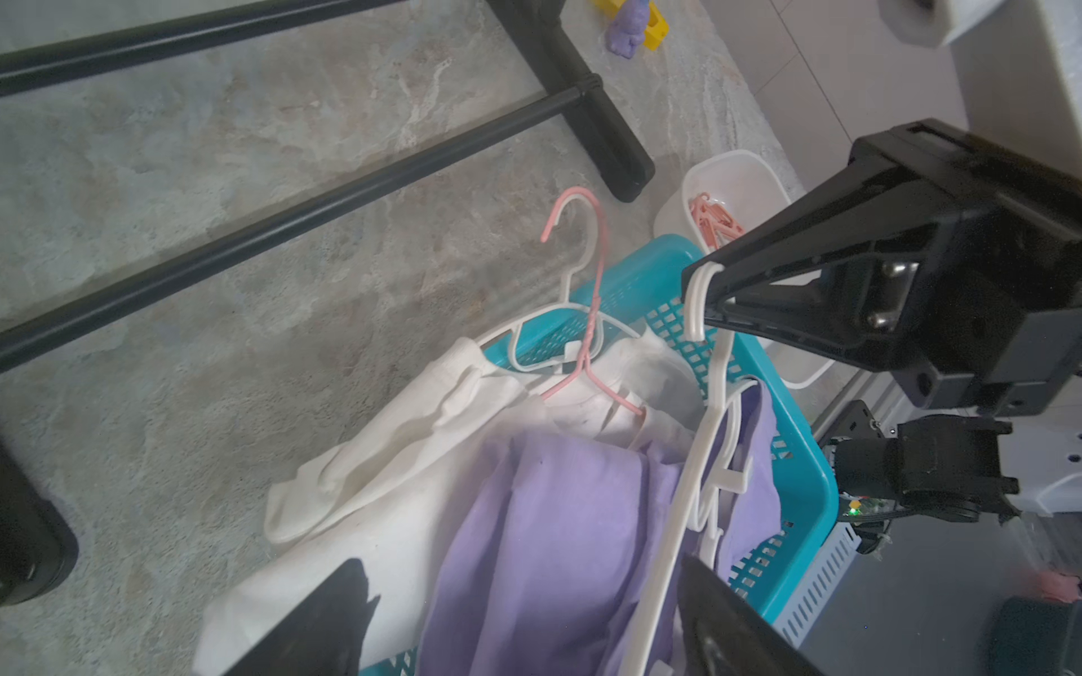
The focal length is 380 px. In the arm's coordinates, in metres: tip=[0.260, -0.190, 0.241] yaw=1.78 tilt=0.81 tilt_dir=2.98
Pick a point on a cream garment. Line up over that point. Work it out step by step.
Cream garment: at (392, 526)
Going straight down, the gripper lands at: (465, 527)
Offset right in the picture ≈ -0.029 m
Offset up in the picture ≈ -0.001 m
Picture right, in the arm's axes = (cos(yaw), sin(yaw)) = (cos(1.78), sin(1.78)) = (-0.208, 0.978)
Picture up, in the arm's axes = (-sin(yaw), cos(yaw)) = (-0.978, -0.208)
Move = offset right · picture right + offset up · picture up = -0.029 · (-0.208, 0.978) + (-0.001) · (-0.978, -0.208) = (0.007, -0.028) m
Target = tip + move = (0.260, -0.190) + (0.007, -0.028) = (0.267, -0.218) m
Length of the move = √(0.007² + (-0.028)²) = 0.029 m
Lined up to begin with (within 0.02 m)? 0.029 ≥ 0.02, so no
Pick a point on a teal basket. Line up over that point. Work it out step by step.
Teal basket: at (806, 512)
Going straight down, the gripper lands at: (465, 527)
Offset right in the picture ≈ 0.297 m
Offset up in the picture ≈ -0.012 m (measured parallel to the ground, though from here the point appears above the landing spot)
Picture right, in the arm's axes = (cos(yaw), sin(yaw)) = (cos(1.78), sin(1.78)) = (-0.208, 0.978)
Picture up, in the arm's axes = (-sin(yaw), cos(yaw)) = (-0.978, -0.208)
Move = offset right · picture right + offset up · picture up = 0.297 · (-0.208, 0.978) + (-0.012) · (-0.978, -0.208) = (-0.050, 0.293) m
Target = tip + move = (0.260, -0.190) + (-0.050, 0.293) = (0.210, 0.103) m
Length of the move = √((-0.050)² + 0.293²) = 0.297 m
Lined up to begin with (within 0.02 m)? 0.297 ≥ 0.02, so no
